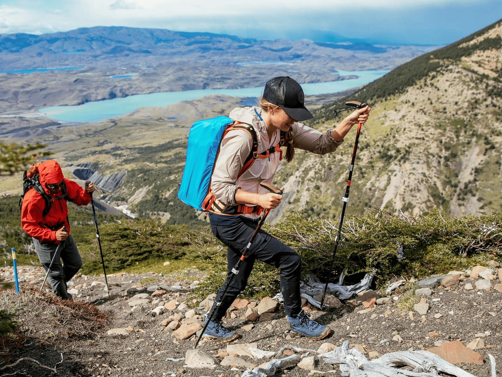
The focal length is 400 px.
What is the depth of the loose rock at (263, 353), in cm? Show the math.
Edges: (248, 349), (274, 354)
Physical size ≈ 31.7 cm
Apparent size = √((274 - 248)² + (354 - 349)²) = 26 px
Depth = focal length · physical size / apparent size = 400 · 31.7 / 26 = 487.7 cm
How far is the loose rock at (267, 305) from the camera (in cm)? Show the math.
Edges: (256, 306), (278, 306)
Physical size ≈ 31.8 cm
Apparent size = 278 - 256 = 22 px
Depth = focal length · physical size / apparent size = 400 · 31.8 / 22 = 578.2 cm
